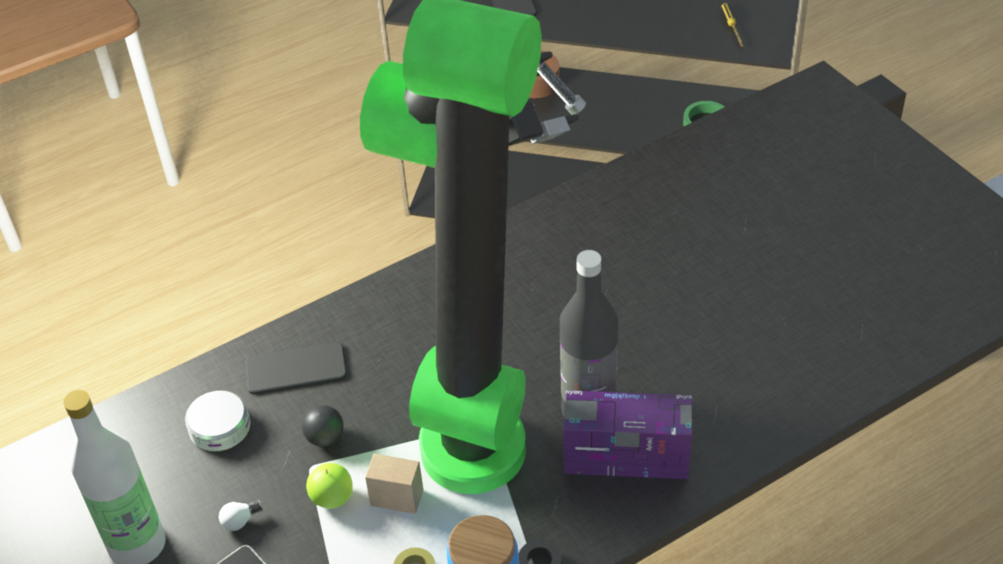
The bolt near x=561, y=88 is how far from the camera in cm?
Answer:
~189 centimetres.
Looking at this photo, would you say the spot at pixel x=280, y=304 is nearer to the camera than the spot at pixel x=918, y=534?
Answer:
No.
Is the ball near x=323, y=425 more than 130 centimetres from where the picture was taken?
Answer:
Yes.
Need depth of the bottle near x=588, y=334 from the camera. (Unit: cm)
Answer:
~182 centimetres.
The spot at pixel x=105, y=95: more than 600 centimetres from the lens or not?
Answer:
No.
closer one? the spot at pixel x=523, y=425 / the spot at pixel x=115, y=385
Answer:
The spot at pixel x=523, y=425.
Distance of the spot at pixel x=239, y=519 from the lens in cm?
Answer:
~186 centimetres.
